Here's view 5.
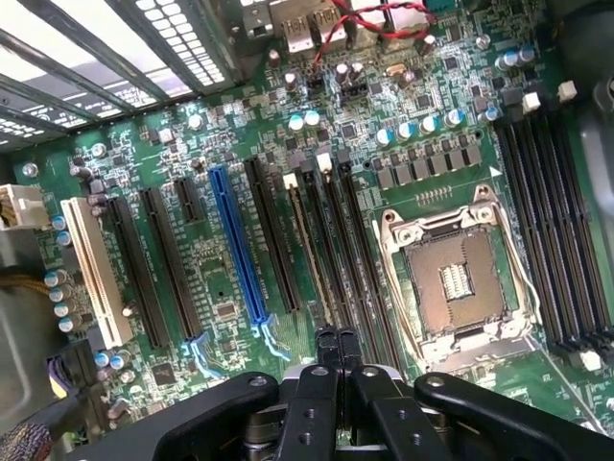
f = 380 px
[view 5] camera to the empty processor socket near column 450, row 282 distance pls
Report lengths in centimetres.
22.1 cm
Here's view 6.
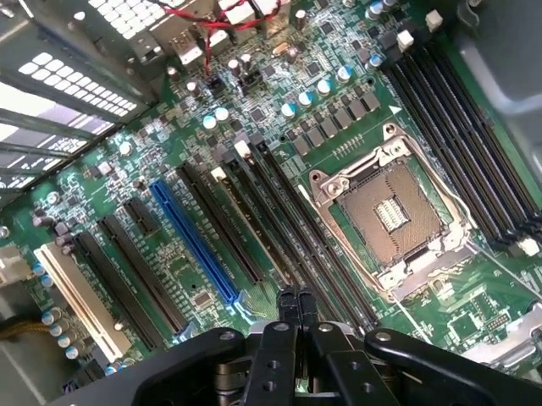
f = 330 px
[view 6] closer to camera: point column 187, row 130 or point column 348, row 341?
point column 348, row 341
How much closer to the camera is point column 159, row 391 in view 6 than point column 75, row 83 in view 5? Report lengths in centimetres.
8.2 cm
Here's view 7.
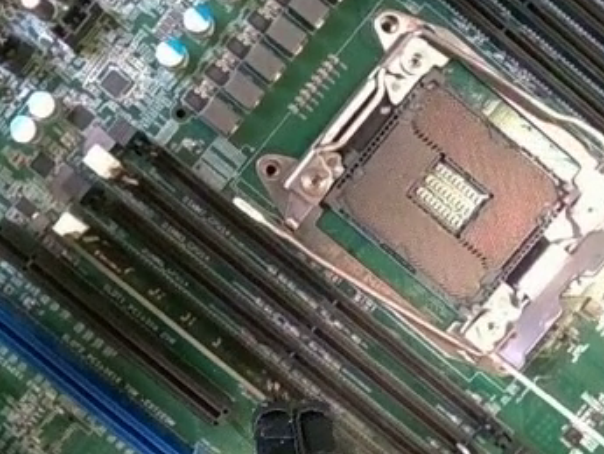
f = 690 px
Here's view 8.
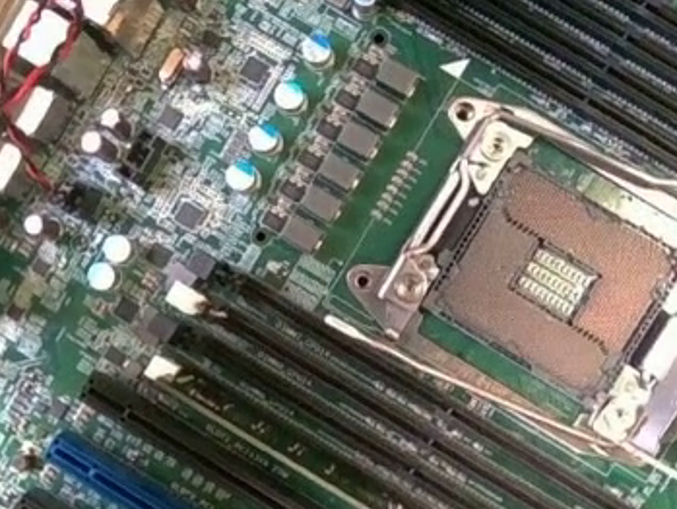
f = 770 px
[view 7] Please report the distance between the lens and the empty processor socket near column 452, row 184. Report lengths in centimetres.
21.5 cm
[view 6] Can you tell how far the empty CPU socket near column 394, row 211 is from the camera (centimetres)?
21.5 cm
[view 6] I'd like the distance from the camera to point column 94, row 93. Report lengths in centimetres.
16.0 cm
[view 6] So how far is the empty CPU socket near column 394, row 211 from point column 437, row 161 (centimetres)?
4.2 cm
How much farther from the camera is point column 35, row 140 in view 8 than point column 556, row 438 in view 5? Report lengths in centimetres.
14.4 cm
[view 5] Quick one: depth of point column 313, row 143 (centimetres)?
21.5 cm
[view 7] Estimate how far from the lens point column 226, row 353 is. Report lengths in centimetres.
21.0 cm
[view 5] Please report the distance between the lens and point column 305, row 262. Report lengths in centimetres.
22.1 cm
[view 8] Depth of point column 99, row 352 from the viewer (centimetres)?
22.5 cm
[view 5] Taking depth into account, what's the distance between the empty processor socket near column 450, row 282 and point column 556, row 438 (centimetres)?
14.8 cm
